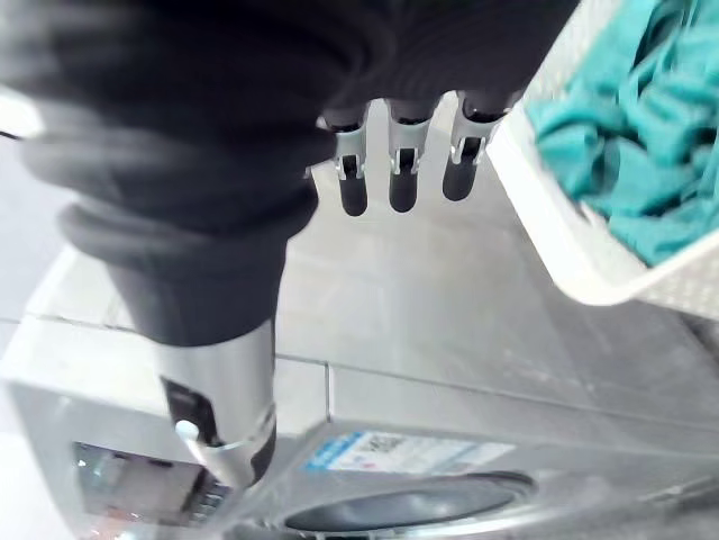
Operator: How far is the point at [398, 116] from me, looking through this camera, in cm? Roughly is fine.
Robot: 15 centimetres
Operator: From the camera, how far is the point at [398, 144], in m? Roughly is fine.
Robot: 0.17 metres
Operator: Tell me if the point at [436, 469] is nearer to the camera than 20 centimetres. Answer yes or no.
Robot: No
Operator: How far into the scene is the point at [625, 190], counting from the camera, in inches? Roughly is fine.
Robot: 7 inches
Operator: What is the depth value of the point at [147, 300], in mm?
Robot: 64 millimetres
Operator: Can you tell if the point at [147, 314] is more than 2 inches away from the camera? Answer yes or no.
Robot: Yes
